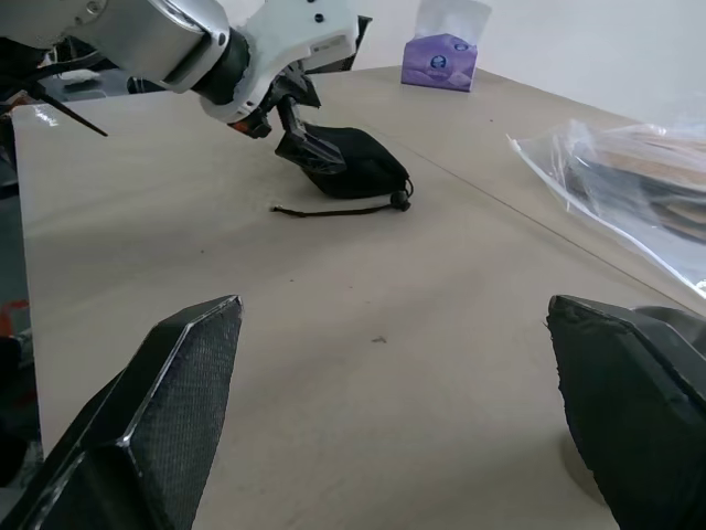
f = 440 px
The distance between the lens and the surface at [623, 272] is 0.331 meters.
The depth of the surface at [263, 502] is 0.183 meters.
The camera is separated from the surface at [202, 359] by 0.079 meters.
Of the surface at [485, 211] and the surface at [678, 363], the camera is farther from the surface at [485, 211].
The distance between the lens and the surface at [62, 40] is 0.240 meters.
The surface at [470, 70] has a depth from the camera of 0.737 meters.
